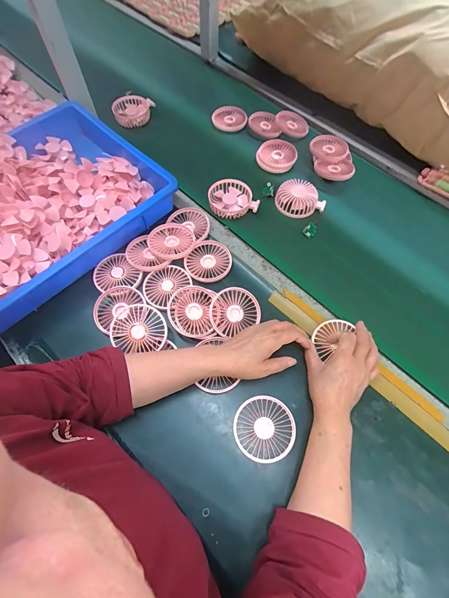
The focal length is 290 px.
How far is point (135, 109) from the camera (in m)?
0.743
